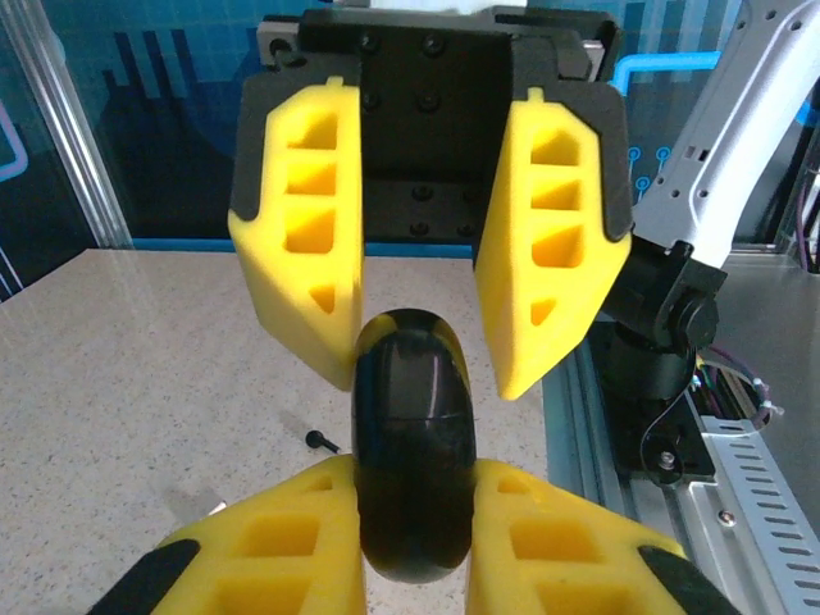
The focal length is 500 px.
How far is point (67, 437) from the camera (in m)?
0.45
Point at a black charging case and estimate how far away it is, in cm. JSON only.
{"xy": [410, 423], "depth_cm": 7.2}
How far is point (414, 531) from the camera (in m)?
0.07
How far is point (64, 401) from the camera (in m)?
0.49
